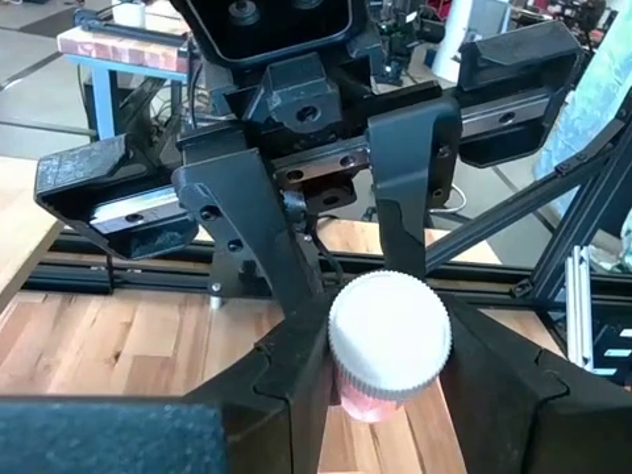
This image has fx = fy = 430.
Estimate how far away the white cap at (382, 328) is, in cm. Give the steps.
Real span ≈ 2.6 cm
Endpoints: (343, 289), (433, 379)
Apparent span = sqrt((433 - 343)^2 + (379 - 289)^2) = 127 px
Distance = focal length * real span / apparent span = 430 * 2.6 / 127 = 8.8 cm
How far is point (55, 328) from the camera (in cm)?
40.5
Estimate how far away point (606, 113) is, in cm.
279.4
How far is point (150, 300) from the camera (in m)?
0.46
